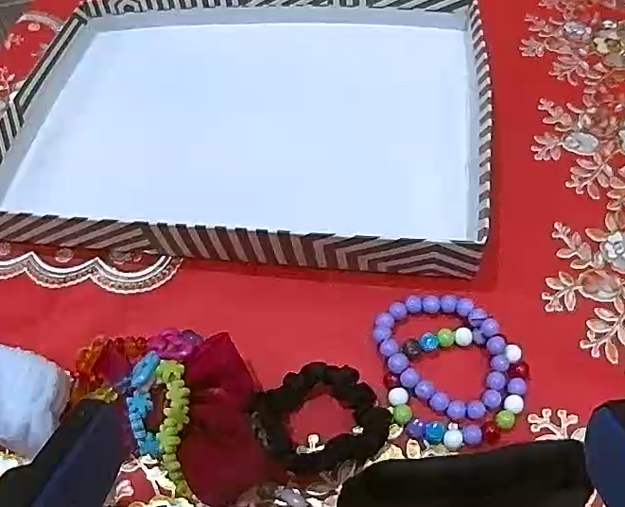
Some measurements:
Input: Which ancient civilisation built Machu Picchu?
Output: Machu Picchu was built by the Inca civilisation.
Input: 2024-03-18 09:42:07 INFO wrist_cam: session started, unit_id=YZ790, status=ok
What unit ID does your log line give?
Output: YZ790
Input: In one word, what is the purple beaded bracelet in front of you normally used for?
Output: Adornment
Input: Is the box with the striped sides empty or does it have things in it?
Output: The striped box is empty.
Input: What's the distance from my viewpoint to point column 456, row 412?
Output: 26.3 cm
Input: Camera-to-striped tray at column 312, row 250 range?
Output: 30.1 cm
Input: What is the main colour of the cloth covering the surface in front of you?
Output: Red
Input: How far away from the viewer does the spot at column 463, row 493 sit?
Output: 21.0 cm
